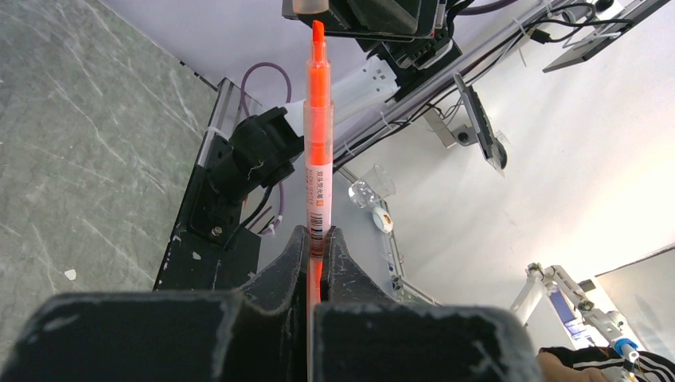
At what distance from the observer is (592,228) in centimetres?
159.4

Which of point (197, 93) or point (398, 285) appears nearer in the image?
point (197, 93)

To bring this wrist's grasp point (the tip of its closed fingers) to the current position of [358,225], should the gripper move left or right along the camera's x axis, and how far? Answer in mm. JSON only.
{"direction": "right", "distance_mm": 58}

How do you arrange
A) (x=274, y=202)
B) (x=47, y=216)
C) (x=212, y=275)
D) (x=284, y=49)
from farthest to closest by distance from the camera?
(x=284, y=49), (x=274, y=202), (x=212, y=275), (x=47, y=216)

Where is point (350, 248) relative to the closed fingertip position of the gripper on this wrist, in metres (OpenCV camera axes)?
(0.035, 0.099, 0.575)

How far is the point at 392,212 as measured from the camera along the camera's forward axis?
135.9 centimetres

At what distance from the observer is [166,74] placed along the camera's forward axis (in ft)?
1.82

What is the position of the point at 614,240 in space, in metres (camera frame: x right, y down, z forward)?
(1.387, 0.238, 1.698)

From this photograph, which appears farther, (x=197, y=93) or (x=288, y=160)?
(x=197, y=93)

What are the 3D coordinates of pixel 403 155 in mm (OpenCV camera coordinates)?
(216, -122, 1119)

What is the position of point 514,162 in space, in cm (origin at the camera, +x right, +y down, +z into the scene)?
(63.6, -10.9, 122.2)

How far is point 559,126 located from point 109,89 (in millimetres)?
1226

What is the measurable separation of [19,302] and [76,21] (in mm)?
391

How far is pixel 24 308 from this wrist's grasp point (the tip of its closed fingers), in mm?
276

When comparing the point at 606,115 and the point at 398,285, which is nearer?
the point at 398,285

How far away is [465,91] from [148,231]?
1.882 feet

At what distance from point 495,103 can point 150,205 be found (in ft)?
3.14

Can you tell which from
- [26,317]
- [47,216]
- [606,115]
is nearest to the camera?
[26,317]

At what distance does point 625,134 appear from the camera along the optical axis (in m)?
1.16

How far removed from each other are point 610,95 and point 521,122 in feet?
0.86

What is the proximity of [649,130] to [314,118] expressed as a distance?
1494 millimetres

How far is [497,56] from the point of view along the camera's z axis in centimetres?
67.6

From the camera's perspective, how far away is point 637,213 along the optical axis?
1524 millimetres

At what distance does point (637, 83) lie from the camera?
3.288ft

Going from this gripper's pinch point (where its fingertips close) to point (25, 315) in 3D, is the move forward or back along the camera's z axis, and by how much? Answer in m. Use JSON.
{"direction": "forward", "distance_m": 0.116}

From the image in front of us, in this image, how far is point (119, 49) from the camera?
50.0 cm

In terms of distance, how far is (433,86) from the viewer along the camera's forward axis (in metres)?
0.71
